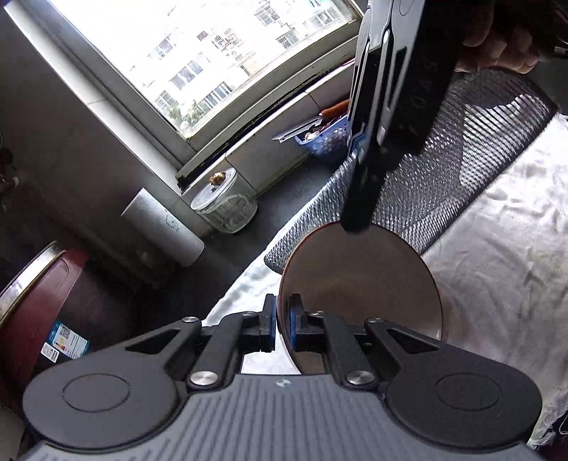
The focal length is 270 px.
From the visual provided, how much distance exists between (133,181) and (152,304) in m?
0.270

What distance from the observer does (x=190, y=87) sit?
0.508 m

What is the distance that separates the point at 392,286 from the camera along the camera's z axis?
16.2 cm

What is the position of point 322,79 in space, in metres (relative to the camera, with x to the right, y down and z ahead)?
(0.077, -0.302, 0.446)

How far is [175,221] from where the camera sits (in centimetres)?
50.7

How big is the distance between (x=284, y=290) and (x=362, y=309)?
0.060 metres

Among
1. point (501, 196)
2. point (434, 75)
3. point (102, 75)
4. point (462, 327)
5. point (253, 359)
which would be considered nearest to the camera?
point (434, 75)

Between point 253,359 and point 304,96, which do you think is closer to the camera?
point 253,359

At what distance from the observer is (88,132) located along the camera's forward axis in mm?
410

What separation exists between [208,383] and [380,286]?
0.442 ft

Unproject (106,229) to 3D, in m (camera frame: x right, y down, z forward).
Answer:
(-0.404, -0.015, 0.514)

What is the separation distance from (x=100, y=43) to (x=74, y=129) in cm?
24.0

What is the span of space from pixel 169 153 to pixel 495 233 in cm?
62.0

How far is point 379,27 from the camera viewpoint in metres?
0.102

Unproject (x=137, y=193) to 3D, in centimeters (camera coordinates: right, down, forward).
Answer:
(-30.7, -9.1, 49.8)

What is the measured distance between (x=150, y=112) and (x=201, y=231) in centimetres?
30.6

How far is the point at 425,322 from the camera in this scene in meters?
0.151

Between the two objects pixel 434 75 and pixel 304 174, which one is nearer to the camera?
pixel 434 75

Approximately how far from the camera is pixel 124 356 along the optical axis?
0.061 metres

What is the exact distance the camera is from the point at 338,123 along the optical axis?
0.373m

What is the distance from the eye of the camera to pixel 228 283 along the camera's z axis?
0.383m

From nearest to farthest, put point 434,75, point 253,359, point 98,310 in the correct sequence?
point 434,75
point 253,359
point 98,310

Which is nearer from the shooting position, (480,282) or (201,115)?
(480,282)
